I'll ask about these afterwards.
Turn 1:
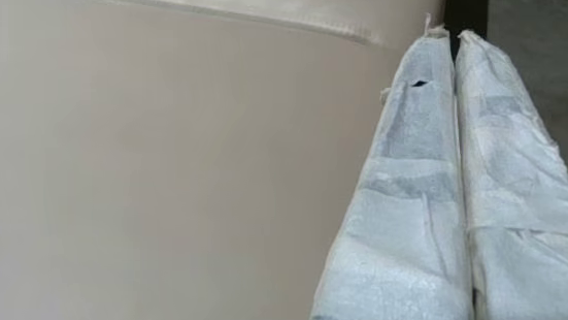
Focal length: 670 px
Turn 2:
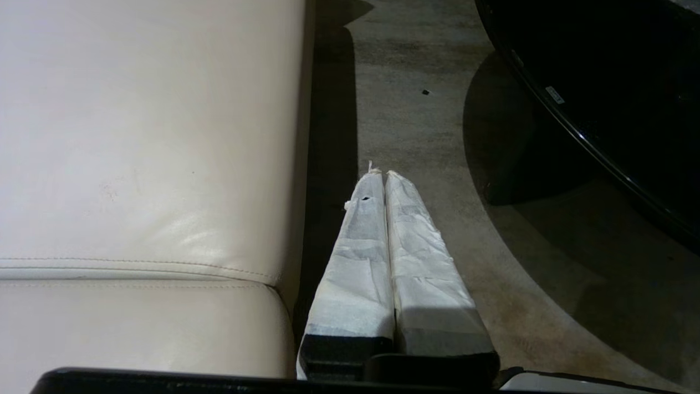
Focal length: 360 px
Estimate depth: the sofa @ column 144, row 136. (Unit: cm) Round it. About 33 centimetres
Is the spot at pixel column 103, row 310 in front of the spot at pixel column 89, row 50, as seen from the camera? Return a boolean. True
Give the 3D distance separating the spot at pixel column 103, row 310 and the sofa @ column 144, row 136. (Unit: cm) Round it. About 15 centimetres
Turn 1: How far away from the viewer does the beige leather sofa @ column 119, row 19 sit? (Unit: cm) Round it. About 49 centimetres
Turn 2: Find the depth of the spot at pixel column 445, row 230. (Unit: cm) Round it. About 79 centimetres
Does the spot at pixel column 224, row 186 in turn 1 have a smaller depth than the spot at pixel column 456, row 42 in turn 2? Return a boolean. True
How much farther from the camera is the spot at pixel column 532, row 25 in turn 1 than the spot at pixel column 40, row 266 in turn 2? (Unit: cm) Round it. 88 centimetres
